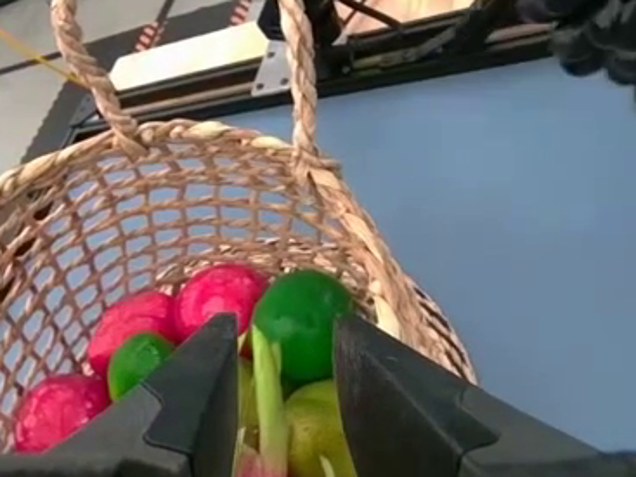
Q1. Would shifting the gripper slightly leftward, as seen by the camera, bring it nearer to the green lime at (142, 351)?
(1) no
(2) yes
A1. 2

Q2. Which side of the photo is the green lime not on, left or right?
(1) left
(2) right
A2. 2

